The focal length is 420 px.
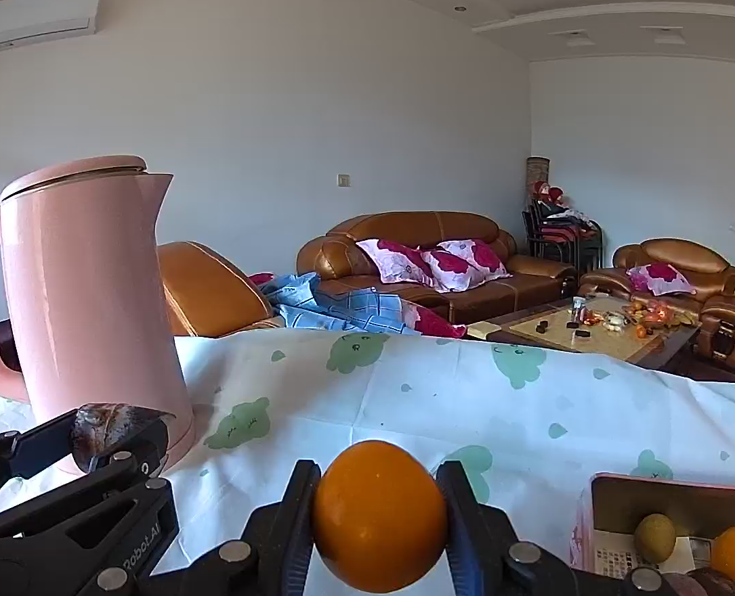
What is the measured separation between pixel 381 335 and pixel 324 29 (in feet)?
10.070

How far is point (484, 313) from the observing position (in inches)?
97.25

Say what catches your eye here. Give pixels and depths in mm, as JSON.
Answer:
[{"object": "matching armchair", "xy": [683, 252], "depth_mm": 2914}, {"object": "brown leather sofa", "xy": [425, 264], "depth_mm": 2589}]

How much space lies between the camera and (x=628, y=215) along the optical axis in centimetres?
359.6

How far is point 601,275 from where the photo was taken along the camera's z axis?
3079 millimetres

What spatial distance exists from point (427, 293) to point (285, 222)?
108.6 cm

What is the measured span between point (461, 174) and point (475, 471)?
372.7cm

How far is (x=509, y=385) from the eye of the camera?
11.73 inches

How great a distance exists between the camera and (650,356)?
1356 millimetres

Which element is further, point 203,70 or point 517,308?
point 517,308

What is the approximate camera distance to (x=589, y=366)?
11.45 inches

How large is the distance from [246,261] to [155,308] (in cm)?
238.4

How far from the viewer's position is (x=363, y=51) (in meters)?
2.848

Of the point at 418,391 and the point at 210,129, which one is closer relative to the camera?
the point at 418,391

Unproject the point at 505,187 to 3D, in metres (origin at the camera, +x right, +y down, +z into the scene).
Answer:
(1.418, -1.196, 4.087)

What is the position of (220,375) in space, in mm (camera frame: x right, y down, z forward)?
(-137, 68, 365)

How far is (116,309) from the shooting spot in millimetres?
245

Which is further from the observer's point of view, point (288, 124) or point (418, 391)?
point (288, 124)
